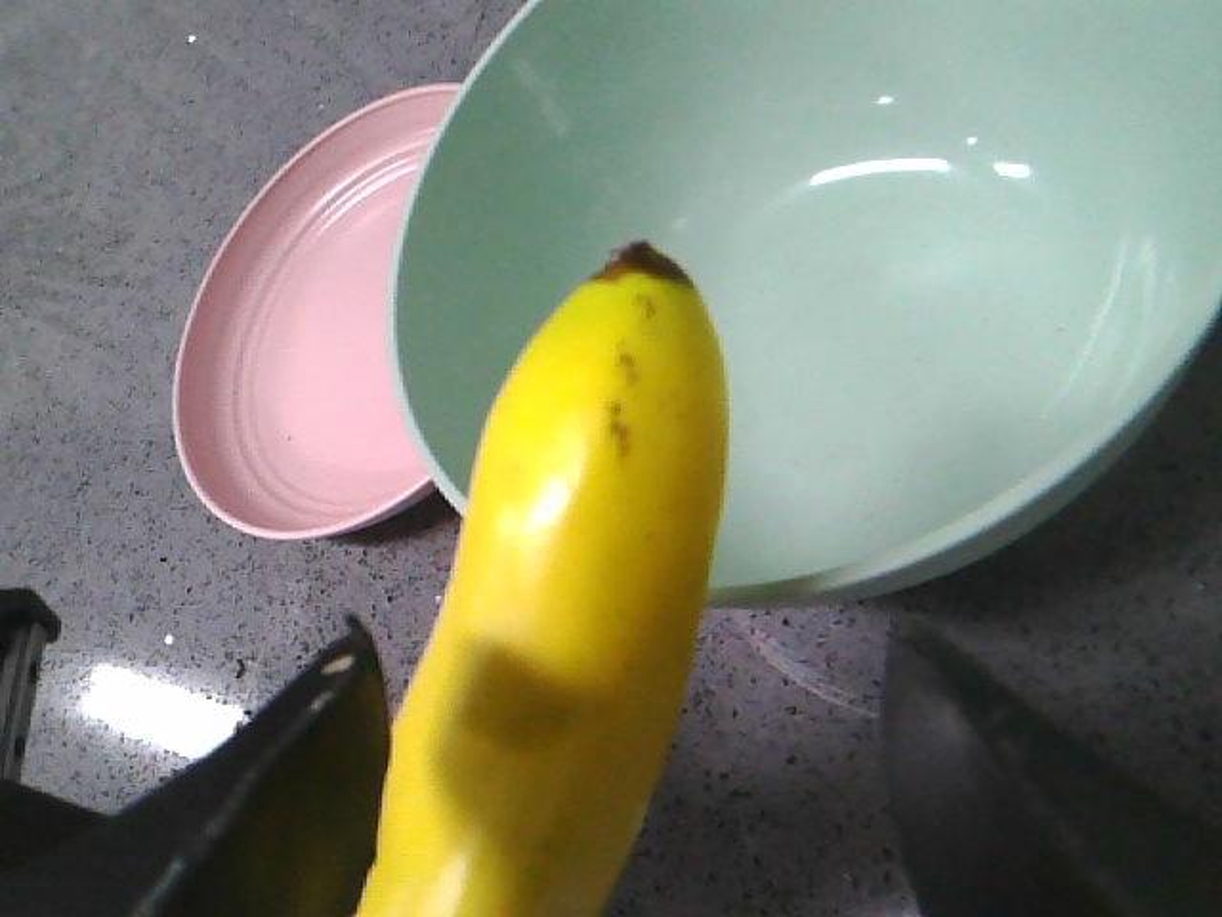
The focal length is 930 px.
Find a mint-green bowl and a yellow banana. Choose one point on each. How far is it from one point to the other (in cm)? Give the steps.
Mint-green bowl: pixel (940, 211), depth ≈ 27.2 cm
Yellow banana: pixel (541, 707), depth ≈ 12.3 cm
Gap in the image plane ≈ 14.4 cm
Depth gap = 27.2 - 12.3 = 14.9 cm
Straight-line distance = √(gap in the image plane² + depth gap²) = √(14.4² + 14.9²) = 20.7 cm
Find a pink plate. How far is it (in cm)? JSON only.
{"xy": [294, 440], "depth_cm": 39.4}
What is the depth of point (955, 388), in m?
0.25
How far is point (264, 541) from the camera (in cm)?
38.8
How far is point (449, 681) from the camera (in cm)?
13.0
